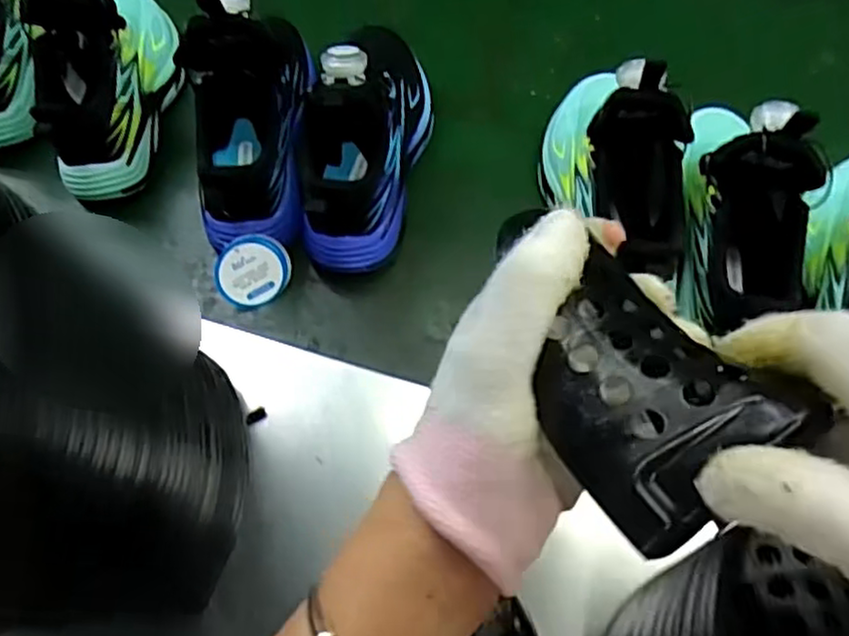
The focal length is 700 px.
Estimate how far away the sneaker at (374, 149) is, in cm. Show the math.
Edges: (393, 30), (323, 271)
Real size across the line of sight ~ 18.2 cm
Size in the image = sqrt((393 - 323)**2 + (271 - 30)**2) = 251 px
Distance from the camera = focal length * real size / size in the image = 700 * 18.2 / 251 = 50.8 cm
